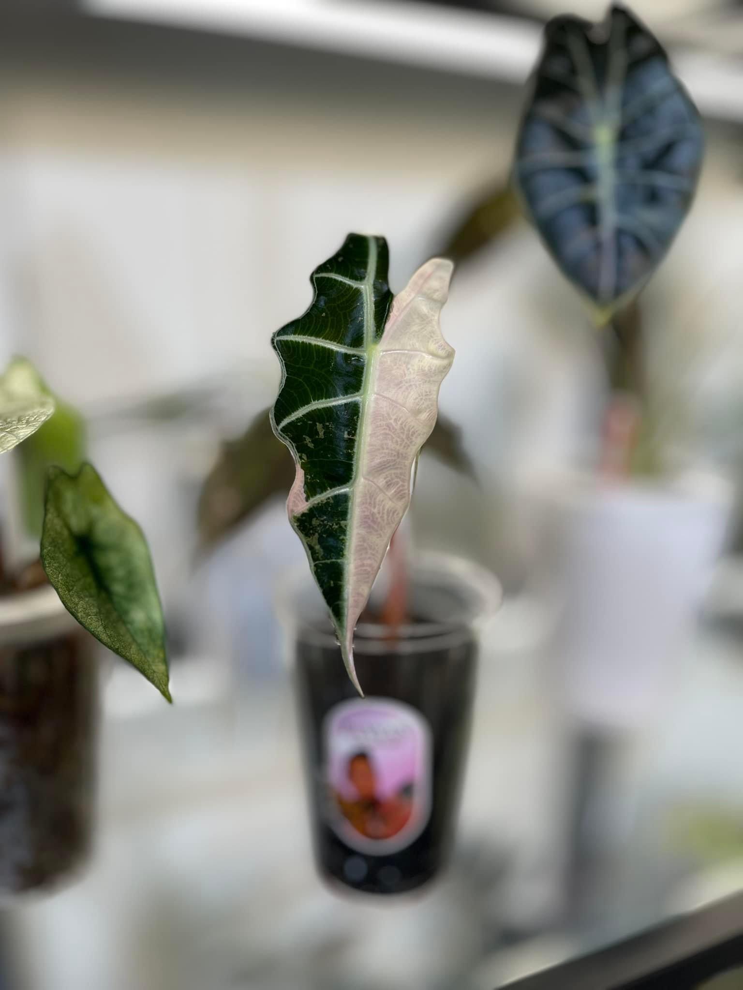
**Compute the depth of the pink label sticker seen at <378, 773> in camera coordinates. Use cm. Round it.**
48 cm

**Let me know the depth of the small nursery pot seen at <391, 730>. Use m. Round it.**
0.48 m

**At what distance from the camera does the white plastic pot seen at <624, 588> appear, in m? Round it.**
0.60 m

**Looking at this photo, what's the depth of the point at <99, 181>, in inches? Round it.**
27 in

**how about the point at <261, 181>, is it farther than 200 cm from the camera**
no

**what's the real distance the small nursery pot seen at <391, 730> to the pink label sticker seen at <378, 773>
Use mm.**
19 mm

